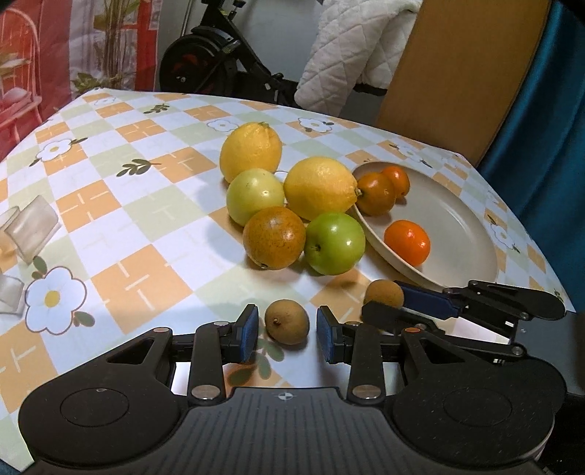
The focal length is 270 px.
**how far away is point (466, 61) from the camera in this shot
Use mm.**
About 430 mm from the camera.

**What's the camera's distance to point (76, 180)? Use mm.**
211 mm.

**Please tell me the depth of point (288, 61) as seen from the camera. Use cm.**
It's 112 cm away.

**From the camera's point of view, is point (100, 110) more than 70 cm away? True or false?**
False.

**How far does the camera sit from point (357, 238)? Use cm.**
Estimated at 19 cm.

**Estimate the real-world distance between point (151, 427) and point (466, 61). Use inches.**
~30 in

